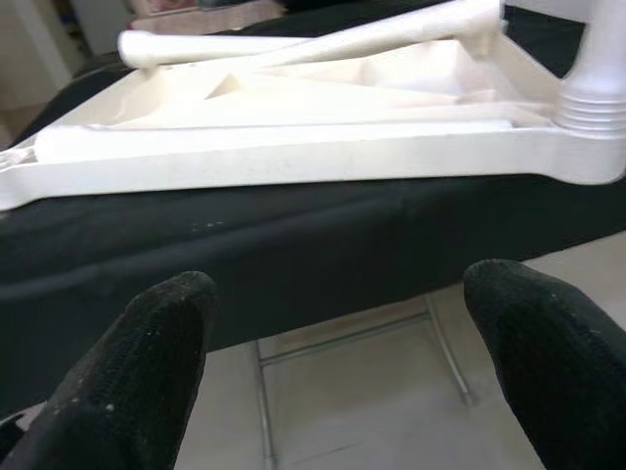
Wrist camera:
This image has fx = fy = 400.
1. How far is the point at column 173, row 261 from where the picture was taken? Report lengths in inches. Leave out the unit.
10.4
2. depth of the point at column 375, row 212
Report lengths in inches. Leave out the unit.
11.3
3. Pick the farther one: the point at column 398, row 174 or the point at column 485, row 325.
point at column 398, row 174
